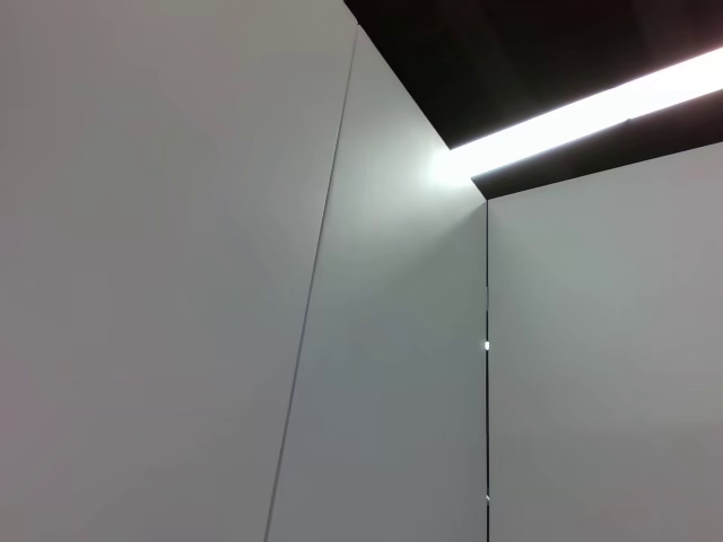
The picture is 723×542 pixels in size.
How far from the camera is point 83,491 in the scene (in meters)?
0.430

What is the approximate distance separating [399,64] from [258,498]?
257.1cm

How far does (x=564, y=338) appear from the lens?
0.984 m

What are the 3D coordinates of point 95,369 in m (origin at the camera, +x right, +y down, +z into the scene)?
(-0.169, 0.063, 0.454)

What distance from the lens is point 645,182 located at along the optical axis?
1.022 meters

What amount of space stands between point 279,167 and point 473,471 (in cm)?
50.1

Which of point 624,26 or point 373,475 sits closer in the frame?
point 373,475

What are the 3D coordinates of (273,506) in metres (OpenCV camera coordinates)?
(-0.066, 0.192, 0.570)

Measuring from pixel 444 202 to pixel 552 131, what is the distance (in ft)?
6.749

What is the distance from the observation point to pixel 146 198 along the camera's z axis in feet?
1.694

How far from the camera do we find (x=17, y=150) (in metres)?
0.440

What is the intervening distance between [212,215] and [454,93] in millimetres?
2580

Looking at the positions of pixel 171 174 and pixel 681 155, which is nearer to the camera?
pixel 171 174

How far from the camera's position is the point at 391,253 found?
0.838 metres

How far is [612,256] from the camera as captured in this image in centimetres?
99.7

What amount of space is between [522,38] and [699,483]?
7.097 feet

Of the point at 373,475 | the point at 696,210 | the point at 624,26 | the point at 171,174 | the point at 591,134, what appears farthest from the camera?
the point at 591,134

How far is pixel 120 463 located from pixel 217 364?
0.374ft

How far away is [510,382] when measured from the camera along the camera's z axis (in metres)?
1.005

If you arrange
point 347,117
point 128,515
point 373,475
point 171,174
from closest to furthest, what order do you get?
point 128,515 → point 171,174 → point 373,475 → point 347,117

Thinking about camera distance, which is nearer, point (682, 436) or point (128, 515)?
point (128, 515)

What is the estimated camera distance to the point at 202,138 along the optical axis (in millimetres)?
580

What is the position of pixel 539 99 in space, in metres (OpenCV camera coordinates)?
(0.781, -0.735, 2.919)
